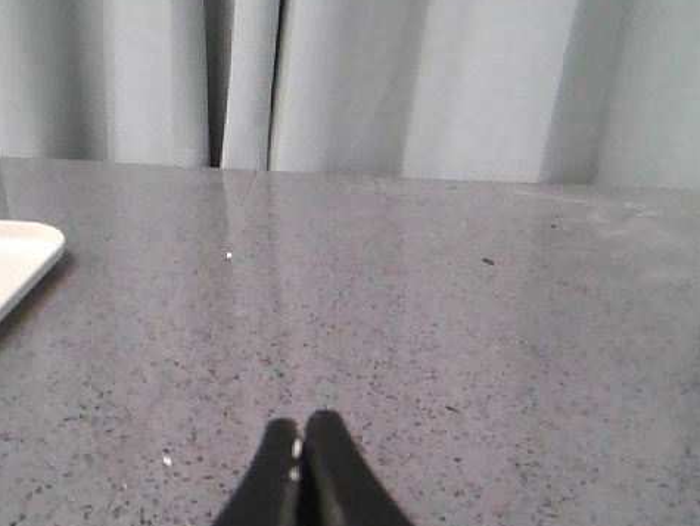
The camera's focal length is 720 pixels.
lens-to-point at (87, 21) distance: 61.5 centimetres
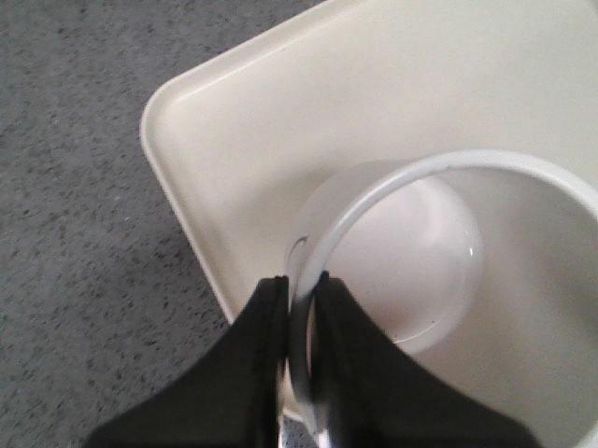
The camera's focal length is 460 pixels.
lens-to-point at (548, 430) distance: 13.9 centimetres
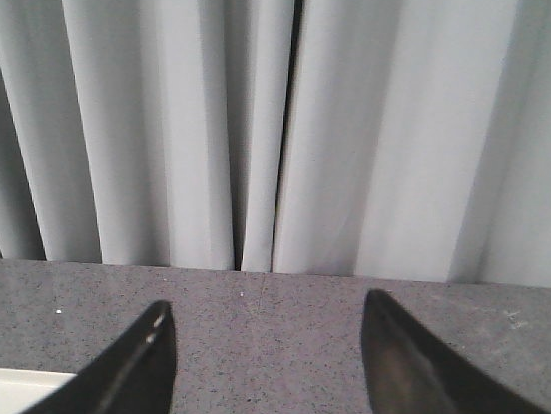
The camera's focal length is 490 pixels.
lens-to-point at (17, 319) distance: 59.1 centimetres
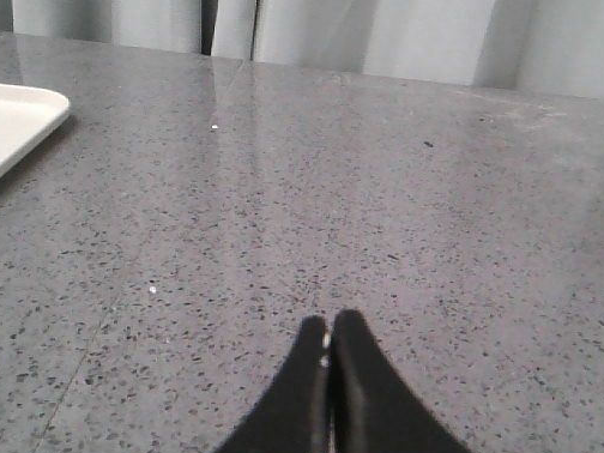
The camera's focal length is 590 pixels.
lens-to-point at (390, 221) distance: 33.6 centimetres
